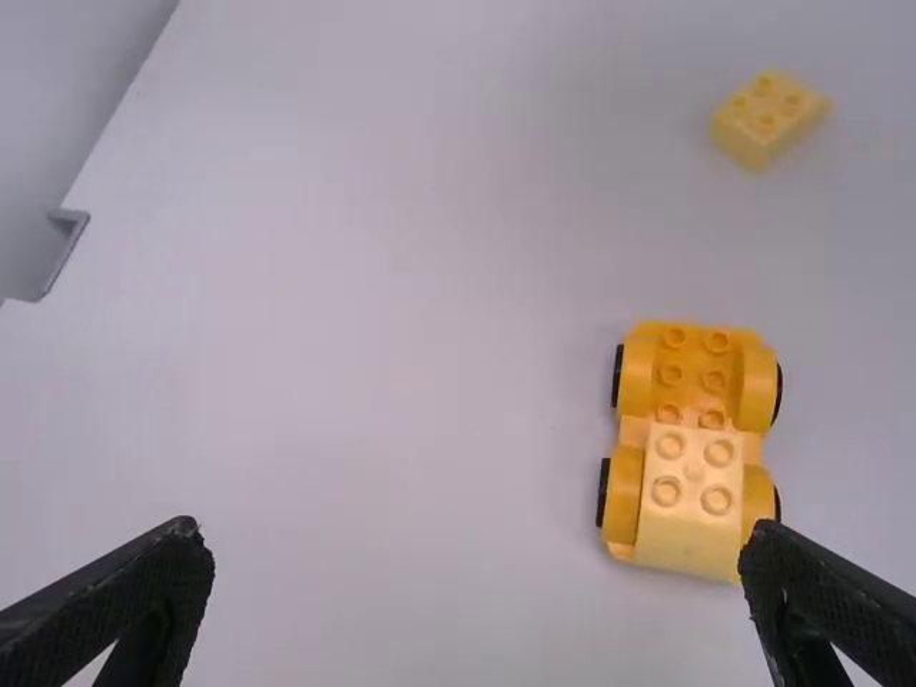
1. Please find the distance between the loose yellow brick and the gripper's fingertips. (Unit: cm) No need to be exact.
The loose yellow brick lies roughly 25 cm from the fingertips.
2. sideways offset the car vs gripper
(Unit: cm) No need to be exact.
Measured left/right from the fingertips, the car sits 8 cm right.
3. The car: still ahead of the fingertips after they advance 10 cm in the direction they face? True or false?
False.
4. Estimate how far the pale yellow block sits to the left or right of the gripper tips. (Unit: cm) No need to be exact.
Taken left-right from the claw, the pale yellow block is located 7 cm right.
